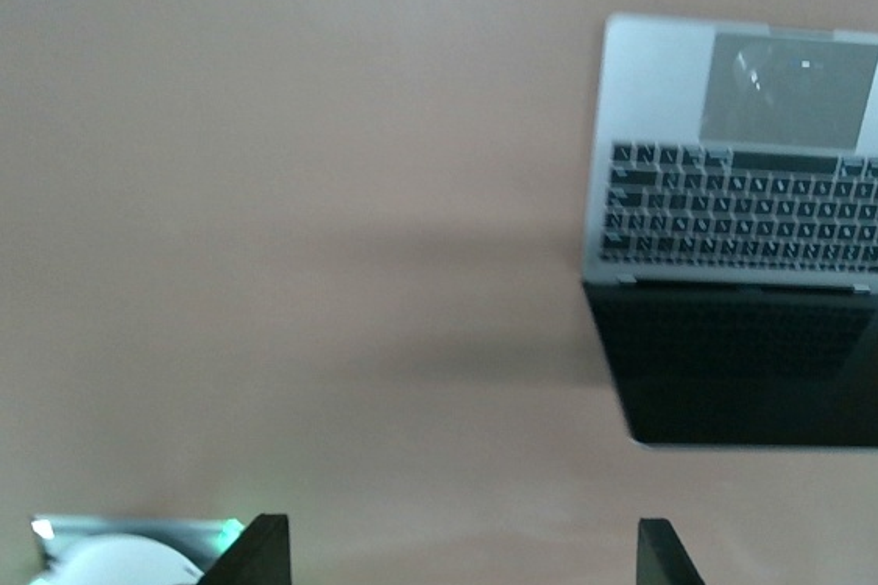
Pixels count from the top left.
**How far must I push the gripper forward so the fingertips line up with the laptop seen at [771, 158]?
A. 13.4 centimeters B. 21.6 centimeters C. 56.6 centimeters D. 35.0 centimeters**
D. 35.0 centimeters

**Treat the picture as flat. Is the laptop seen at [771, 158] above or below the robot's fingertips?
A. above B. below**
A. above

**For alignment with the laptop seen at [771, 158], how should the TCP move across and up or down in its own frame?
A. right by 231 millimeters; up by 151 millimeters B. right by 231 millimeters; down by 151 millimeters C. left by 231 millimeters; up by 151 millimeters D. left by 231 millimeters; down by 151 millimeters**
A. right by 231 millimeters; up by 151 millimeters

